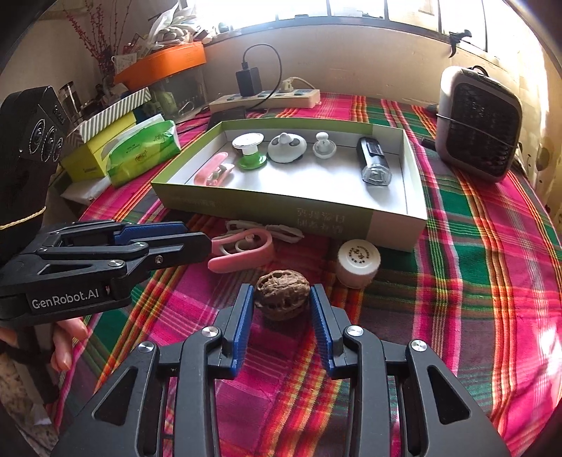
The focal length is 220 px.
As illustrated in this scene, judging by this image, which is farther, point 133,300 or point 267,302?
point 133,300

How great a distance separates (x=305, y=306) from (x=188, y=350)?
2.75 inches

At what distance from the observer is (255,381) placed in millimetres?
101

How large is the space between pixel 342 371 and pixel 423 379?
0.03m

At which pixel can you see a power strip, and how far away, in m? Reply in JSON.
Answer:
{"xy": [293, 101], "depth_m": 0.363}

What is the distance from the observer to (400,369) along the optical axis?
0.200 feet

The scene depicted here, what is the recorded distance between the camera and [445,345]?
0.09 meters

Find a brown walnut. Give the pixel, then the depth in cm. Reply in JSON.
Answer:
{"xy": [282, 293], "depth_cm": 10.8}

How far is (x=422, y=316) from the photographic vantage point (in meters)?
0.11

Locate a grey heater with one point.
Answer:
(479, 123)

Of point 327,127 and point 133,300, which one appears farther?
point 327,127

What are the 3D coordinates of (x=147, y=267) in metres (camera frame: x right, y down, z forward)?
(-0.067, 0.016, 0.094)

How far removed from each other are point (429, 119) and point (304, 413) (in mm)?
495

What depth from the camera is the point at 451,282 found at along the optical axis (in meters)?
0.12

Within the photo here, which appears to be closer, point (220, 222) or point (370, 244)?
point (370, 244)

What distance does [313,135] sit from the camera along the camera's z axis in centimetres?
24.2

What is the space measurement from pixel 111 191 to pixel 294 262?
0.34 metres

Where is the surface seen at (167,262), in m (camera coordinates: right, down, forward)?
(-0.061, 0.014, 0.106)

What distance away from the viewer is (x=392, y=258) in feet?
0.45

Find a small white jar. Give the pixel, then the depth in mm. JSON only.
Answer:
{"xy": [358, 262], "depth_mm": 121}

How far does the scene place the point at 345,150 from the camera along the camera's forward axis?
0.23 metres
